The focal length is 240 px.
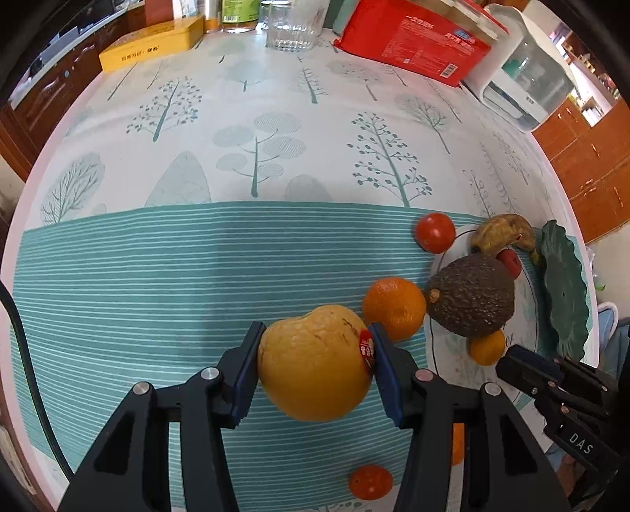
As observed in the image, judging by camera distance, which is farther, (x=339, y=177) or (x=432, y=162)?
(x=432, y=162)

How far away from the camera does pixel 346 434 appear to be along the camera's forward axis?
0.434 ft

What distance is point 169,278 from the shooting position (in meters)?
0.140

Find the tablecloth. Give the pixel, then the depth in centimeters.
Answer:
[138, 275], 13.5 centimeters

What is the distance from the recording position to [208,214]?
158 millimetres

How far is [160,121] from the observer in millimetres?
176

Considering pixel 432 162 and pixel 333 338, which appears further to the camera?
pixel 432 162

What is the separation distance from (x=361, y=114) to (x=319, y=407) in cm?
27.2

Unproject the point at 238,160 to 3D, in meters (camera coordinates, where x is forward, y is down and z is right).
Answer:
(0.177, -0.086, -0.062)

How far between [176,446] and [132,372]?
0.187 feet

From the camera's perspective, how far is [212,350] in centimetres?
13.3

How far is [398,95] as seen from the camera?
266 mm

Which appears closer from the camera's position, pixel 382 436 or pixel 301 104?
pixel 382 436

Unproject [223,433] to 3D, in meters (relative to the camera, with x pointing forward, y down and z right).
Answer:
(0.117, 0.104, -0.057)

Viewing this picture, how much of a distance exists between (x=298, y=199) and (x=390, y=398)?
0.480 feet

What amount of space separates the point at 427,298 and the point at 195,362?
157mm

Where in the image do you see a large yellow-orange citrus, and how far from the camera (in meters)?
(312,362), 0.083 meters

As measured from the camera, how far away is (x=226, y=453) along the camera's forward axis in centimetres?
11.3

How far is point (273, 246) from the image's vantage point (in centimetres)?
16.1
